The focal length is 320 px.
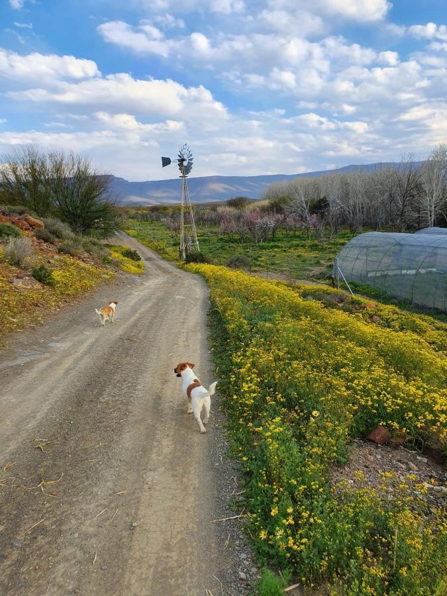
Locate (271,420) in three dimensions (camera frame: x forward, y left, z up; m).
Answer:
(5.36, -0.80, -2.03)

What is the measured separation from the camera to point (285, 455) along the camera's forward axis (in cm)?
438

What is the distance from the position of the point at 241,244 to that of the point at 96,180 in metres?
22.1

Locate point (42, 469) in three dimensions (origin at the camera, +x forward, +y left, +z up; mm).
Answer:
(4484, 2528, -2394)

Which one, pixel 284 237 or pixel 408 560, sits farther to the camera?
pixel 284 237

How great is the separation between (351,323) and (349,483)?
6.14 meters

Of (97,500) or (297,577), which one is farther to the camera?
(97,500)

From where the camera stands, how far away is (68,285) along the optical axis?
15.3 meters

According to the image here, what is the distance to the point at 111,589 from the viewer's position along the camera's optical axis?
3031 mm

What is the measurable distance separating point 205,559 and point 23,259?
15.3m

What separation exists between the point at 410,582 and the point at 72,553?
10.7 feet

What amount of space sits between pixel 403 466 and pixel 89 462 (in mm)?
4524

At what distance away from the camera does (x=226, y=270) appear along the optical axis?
23906mm

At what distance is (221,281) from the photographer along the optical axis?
19031 millimetres

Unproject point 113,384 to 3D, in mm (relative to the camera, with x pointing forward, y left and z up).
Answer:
(6988, 2387, -1876)

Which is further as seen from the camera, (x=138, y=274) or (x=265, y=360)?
(x=138, y=274)

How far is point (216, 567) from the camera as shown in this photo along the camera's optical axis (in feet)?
10.6

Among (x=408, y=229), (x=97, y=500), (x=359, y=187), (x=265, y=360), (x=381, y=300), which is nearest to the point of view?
(x=97, y=500)

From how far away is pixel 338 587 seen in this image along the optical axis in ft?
9.70

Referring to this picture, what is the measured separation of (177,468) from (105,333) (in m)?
6.76

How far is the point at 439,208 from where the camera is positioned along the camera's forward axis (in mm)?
45031

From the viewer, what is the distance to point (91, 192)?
3247 centimetres

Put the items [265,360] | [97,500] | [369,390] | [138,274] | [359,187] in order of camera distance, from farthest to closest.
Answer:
[359,187] → [138,274] → [265,360] → [369,390] → [97,500]
